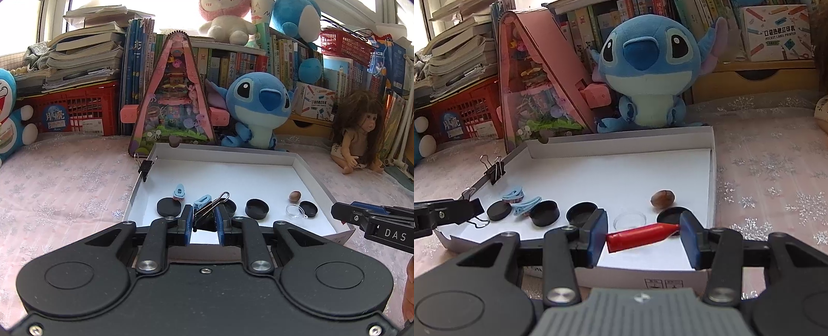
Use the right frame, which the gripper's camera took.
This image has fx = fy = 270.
<question>Range to the surface at (513,148)? Roughly is fine. Reply in plain English.</question>
<answer>Around 19 in.</answer>
<question>Could you estimate how far the red crayon @ (643,237) is from the camera? Roughly is fine. Reply in plain English.</question>
<answer>I'd estimate 5 in.</answer>
<question>I'm trying to figure out if the surface at (415,103) or the surface at (612,128) is closer to the camera. Which? Reply in plain English.</question>
<answer>I'd say the surface at (612,128).</answer>
<question>From the camera, how far is the surface at (631,77)? Roughly is fine. Reply in plain English.</question>
<answer>14 in.</answer>
